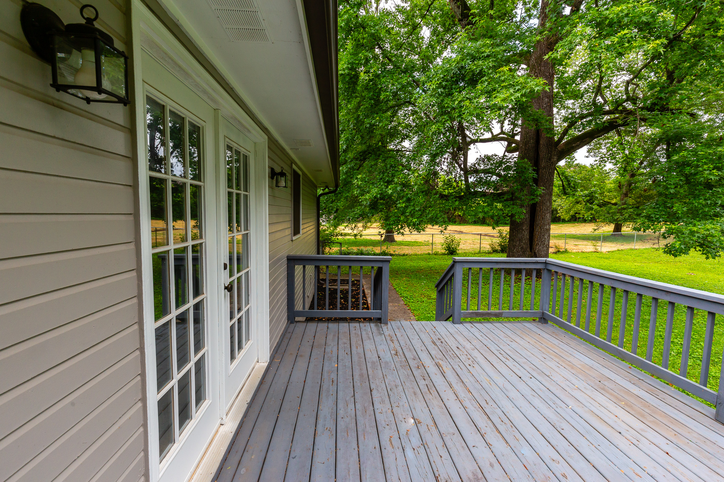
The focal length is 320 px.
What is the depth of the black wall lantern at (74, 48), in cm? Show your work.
Endpoints: (23, 5), (129, 102)
Real span ~ 34.1 cm
Span in the image = sqrt((129 - 23)**2 + (102 - 5)**2) = 144 px
Depth = focal length * real span / span in the image = 320 * 34.1 / 144 = 75.8 cm
